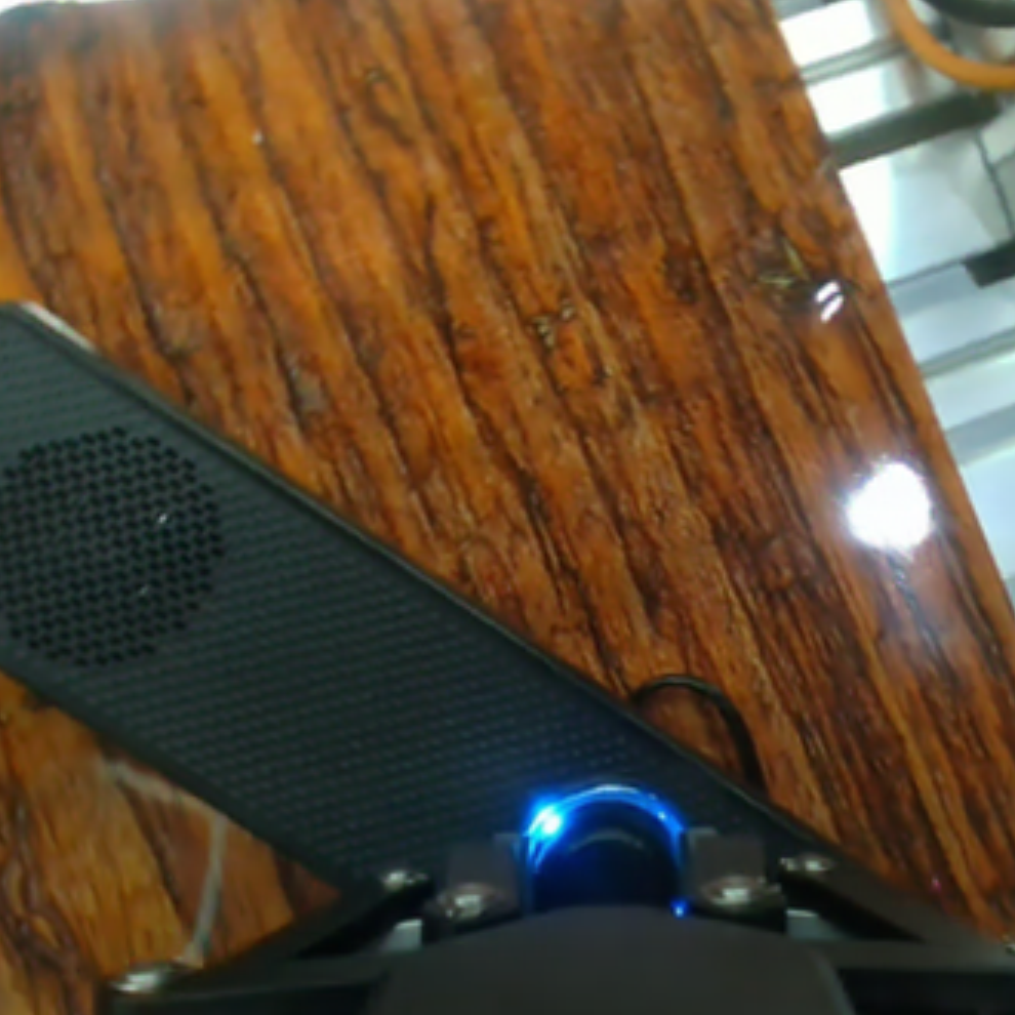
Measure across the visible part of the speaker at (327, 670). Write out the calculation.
Actual size ≈ 5.5 cm
Edge pixels: (231, 813), (402, 561)
Size in the image = √((402 - 231)² + (813 - 561)²) = 305 px
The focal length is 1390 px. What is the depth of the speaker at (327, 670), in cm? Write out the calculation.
Depth = focal length · actual size / size in the image = 1390 · 5.5 / 305 = 25.1 cm
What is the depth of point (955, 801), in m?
0.34
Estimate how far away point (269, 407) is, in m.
0.32
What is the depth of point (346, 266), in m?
0.33
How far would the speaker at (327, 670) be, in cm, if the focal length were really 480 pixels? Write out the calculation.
Depth = focal length · actual size / size in the image = 480 · 5.5 / 305 = 8.7 cm
